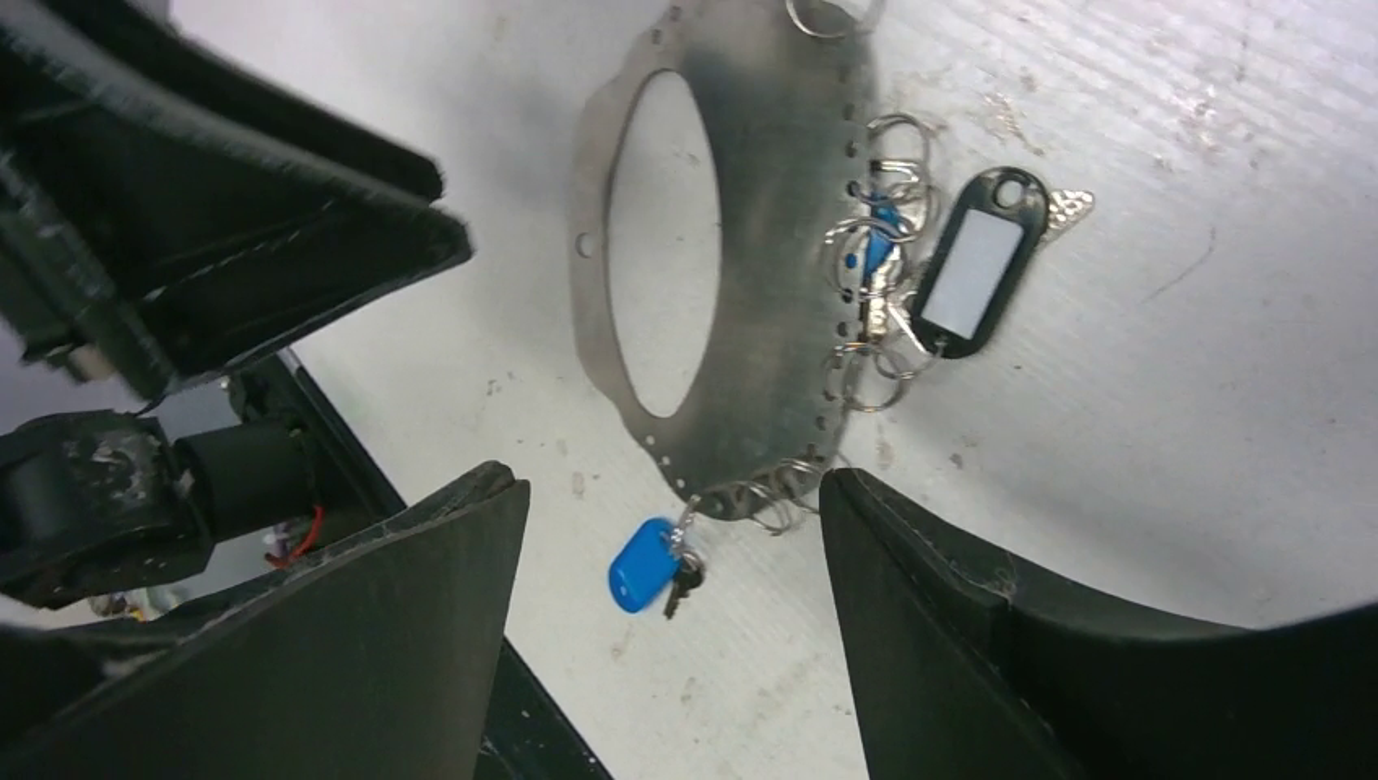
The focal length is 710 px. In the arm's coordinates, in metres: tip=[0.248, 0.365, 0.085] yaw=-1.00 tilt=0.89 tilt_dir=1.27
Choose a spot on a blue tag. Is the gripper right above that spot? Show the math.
Blue tag: at (644, 567)
Where the gripper would land: (835, 402)
Gap right in the image ~ -0.071 m
Gap up in the image ~ -0.075 m
Image right, in the arm's axes = (cos(yaw), sin(yaw)) = (cos(-1.00), sin(-1.00)) = (0.540, -0.841)
Image up, in the arm's axes = (-sin(yaw), cos(yaw)) = (0.841, 0.540)
Move = gap right * image right + gap up * image up = -0.071 * (0.540, -0.841) + (-0.075) * (0.841, 0.540) = (-0.101, 0.019) m
Target = tip + move = (0.248, 0.365) + (-0.101, 0.019) = (0.147, 0.384) m
Distance to move = sqrt((-0.101)**2 + 0.019**2) = 0.103 m
Lined up (within 0.02 m)? 0.103 >= 0.02, so no
